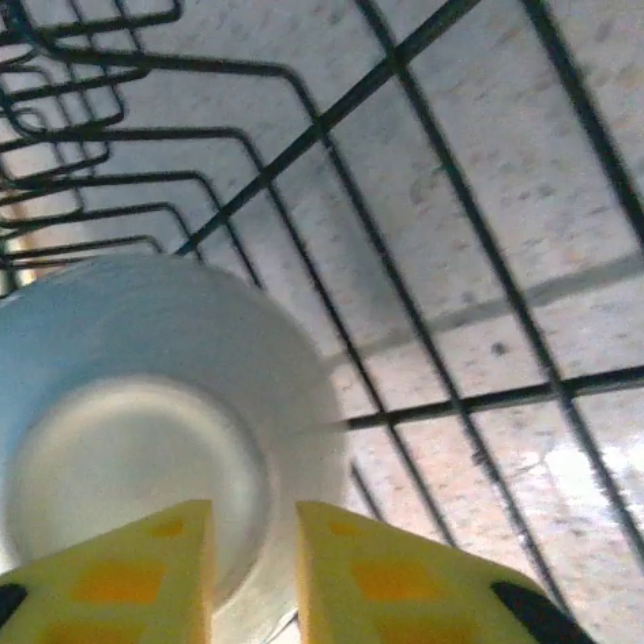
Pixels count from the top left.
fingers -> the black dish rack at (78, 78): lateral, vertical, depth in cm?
8.5 cm left, 6.9 cm up, 22.1 cm forward
